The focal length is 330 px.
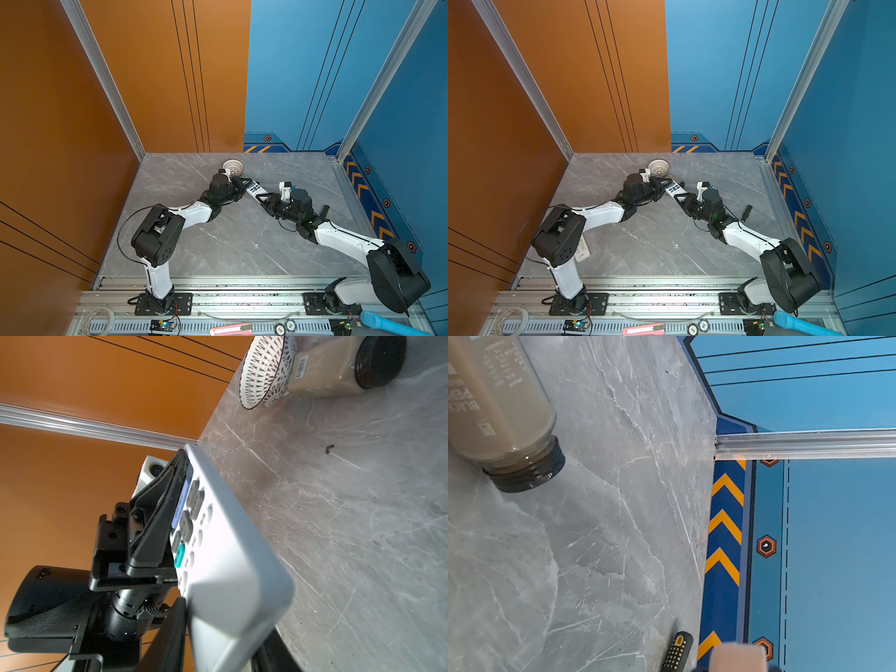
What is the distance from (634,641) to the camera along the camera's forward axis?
38.8 centimetres

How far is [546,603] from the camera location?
27.2 centimetres

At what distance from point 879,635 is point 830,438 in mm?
387

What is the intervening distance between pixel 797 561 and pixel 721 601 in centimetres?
18.1

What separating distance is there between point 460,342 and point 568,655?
22.5 centimetres

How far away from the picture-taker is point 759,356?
0.495m

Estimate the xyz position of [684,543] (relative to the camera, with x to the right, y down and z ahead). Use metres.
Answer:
(0.024, 0.059, 0.527)

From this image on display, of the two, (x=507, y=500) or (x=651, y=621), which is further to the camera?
(x=651, y=621)

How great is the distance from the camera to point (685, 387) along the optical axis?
0.520 m

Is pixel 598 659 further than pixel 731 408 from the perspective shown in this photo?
No

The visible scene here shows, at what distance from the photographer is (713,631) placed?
2.251 ft

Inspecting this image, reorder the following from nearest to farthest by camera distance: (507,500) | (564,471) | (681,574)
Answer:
(507,500) → (564,471) → (681,574)

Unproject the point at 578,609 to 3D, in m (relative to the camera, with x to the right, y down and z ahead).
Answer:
(-0.077, 0.085, 0.304)

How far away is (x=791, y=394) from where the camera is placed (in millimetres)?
569

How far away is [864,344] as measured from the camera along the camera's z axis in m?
0.426

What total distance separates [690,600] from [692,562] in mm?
59

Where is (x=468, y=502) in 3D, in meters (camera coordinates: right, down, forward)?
(-0.115, -0.001, 0.218)

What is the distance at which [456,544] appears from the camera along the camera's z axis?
212 mm

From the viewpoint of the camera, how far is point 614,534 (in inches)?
13.82

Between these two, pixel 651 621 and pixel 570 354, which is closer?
pixel 570 354

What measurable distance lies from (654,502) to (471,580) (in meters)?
0.235

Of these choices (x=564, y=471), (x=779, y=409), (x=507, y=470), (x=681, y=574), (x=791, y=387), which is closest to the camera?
(x=507, y=470)

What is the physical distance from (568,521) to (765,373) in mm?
403
